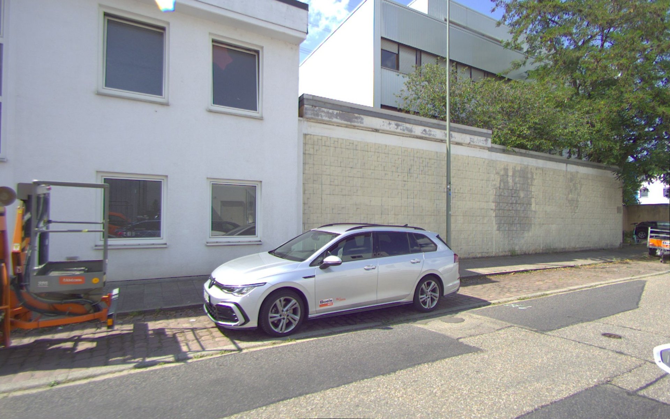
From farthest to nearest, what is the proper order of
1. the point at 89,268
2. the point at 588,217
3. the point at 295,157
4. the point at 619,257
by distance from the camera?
1. the point at 588,217
2. the point at 619,257
3. the point at 295,157
4. the point at 89,268

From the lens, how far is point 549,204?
14659mm

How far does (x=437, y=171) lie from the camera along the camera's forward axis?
449 inches

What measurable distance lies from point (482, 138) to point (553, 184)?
5051 mm

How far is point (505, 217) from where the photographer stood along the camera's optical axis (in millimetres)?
13193

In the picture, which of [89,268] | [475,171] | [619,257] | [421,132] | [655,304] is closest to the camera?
[89,268]

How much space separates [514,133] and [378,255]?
10.6 metres

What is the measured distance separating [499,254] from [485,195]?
2229 millimetres

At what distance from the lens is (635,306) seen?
6063mm

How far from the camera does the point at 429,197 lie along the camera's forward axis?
11.3 meters

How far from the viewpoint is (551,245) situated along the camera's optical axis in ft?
48.2

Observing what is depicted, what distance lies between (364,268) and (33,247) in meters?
4.10

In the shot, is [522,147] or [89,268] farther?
[522,147]

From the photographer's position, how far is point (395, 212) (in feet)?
34.6

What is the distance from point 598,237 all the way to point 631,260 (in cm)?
375

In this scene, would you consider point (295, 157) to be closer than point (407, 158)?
Yes

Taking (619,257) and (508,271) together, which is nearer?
(508,271)

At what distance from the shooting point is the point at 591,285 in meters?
8.23

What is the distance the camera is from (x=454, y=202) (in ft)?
38.7

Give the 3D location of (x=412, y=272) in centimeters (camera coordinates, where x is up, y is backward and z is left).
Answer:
(-97, -572, -125)

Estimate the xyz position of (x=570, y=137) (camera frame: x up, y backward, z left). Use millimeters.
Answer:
(2900, -13886, -9426)

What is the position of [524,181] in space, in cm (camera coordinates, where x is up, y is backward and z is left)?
(116, -1377, -749)

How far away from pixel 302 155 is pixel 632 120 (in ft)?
55.6
